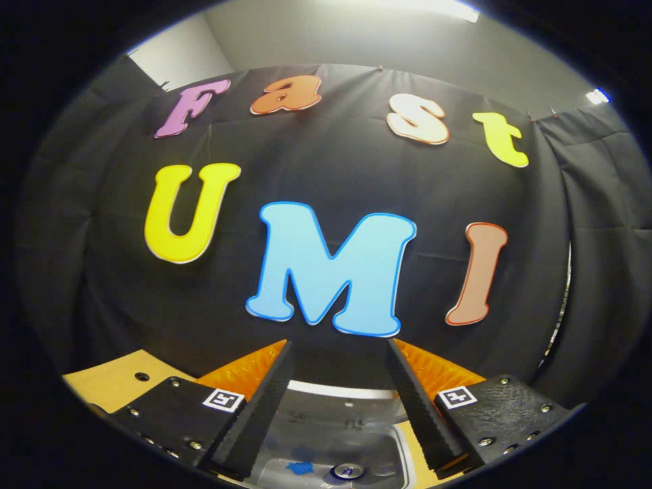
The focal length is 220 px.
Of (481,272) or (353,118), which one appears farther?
(353,118)

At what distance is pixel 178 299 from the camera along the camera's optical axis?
463 mm

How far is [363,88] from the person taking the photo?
52.5cm

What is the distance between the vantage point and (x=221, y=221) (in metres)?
0.472

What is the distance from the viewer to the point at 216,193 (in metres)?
0.478

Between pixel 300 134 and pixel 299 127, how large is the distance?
0.033 m

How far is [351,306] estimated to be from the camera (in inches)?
16.64

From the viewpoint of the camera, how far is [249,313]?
1.469 feet

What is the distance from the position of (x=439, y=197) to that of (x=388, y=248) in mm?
191

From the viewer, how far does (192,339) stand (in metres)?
0.454

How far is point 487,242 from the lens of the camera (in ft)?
1.374

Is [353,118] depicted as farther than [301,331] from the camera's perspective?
Yes

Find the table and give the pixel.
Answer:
(104, 384)

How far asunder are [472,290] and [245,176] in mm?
630

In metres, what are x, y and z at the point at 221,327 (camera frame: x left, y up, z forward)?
(0.259, -0.226, 0.451)

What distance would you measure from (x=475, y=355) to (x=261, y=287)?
59.0cm

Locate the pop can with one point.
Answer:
(347,470)

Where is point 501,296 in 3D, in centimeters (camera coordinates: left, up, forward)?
(-45.6, -15.1, 41.1)
